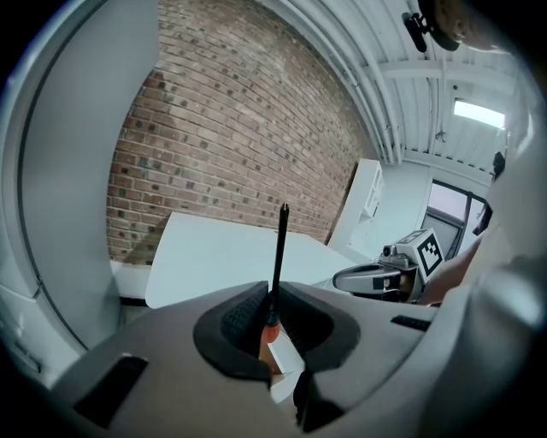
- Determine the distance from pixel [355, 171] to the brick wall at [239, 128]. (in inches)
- 68.5 inches
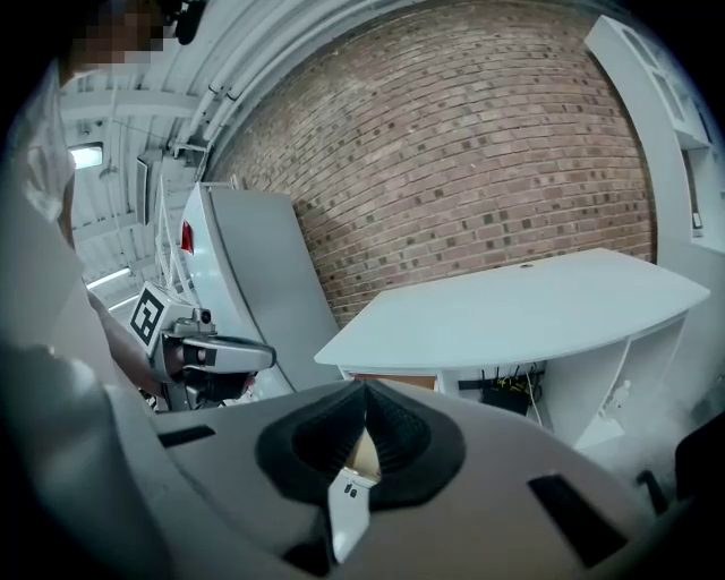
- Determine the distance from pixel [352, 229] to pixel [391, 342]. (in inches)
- 28.1 inches
